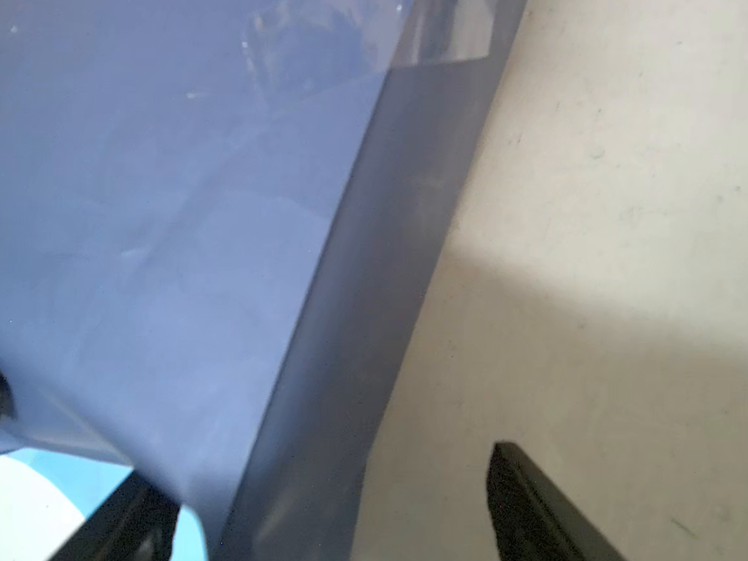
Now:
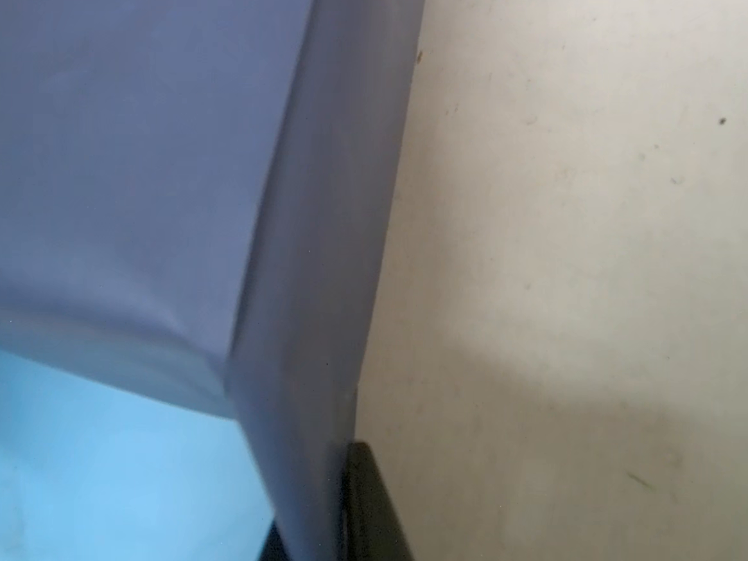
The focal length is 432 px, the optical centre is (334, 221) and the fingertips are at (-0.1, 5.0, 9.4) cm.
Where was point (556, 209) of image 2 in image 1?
[619, 250]
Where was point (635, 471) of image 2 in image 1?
[679, 518]
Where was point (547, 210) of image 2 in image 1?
[608, 250]
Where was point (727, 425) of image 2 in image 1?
out of view
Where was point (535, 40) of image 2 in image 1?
[610, 66]
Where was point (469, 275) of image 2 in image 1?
[522, 309]
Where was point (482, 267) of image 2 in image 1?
[536, 303]
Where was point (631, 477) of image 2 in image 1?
[674, 522]
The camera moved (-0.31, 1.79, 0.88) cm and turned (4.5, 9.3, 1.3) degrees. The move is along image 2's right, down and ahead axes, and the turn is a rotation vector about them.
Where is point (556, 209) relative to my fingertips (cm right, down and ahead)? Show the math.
In image 1: (619, 250)
Lens distortion: small
Corrected for the turn = (619, 250) rotated by (-4.5, -9.3, -1.3) degrees = (530, 275)
Shift in y = 275 − 209 = 66 px
Pixels from centre = 275 − 221 = 54 px
Depth = (focal length × move down − pixels from centre × move ahead) ÷ shift = (432 × 1.79 − 54 × 0.88) ÷ 66 = (773.28 − 47.52) ÷ 66 = 725.76 ÷ 66 = 11.0 cm
Right of the camera = (x − centre x) × depth ÷ focal length = (556 − 334) × 11.0 ÷ 432 = 5.7 cm
Down from the camera = (y − centre y) × depth ÷ focal length = (209 − 221) × 11.0 ÷ 432 = -0.3 cm
Offset = (right, down, depth) − fingertips = (5.7, -0.3, 11.0) − (-0.1, 5.0, 9.4) = (5.8, -5.3, 1.6) cm
Between the fingers? no
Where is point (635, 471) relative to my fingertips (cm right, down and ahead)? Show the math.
In image 1: (679, 518)
Lens distortion: small, but non-square pixels can throw off triangulation
Depth ≈ 9.6 cm
Right of the camera ≈ 6.7 cm
Down from the camera ≈ 5.2 cm
Offset = (right, down, depth) − fingertips = (6.7, 5.2, 9.6) − (-0.1, 5.0, 9.4) = (6.8, 0.2, 0.2) cm
Between the fingers? no
